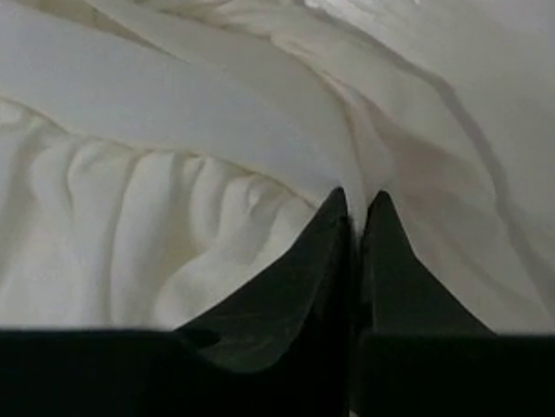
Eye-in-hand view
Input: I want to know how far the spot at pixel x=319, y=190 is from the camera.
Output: Roughly 6.3 inches from the viewpoint.
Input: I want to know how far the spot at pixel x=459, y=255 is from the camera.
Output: Roughly 6.4 inches from the viewpoint.
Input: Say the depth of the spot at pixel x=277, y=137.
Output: 6.3 inches from the camera.
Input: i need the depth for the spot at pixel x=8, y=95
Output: 6.7 inches, roughly.
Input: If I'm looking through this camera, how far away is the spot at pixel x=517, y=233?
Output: The depth is 6.3 inches.
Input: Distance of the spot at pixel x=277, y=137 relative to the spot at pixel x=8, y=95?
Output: approx 2.5 inches
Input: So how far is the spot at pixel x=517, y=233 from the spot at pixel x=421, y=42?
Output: 1.9 inches
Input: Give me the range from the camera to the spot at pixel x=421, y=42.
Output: Around 6.0 inches.
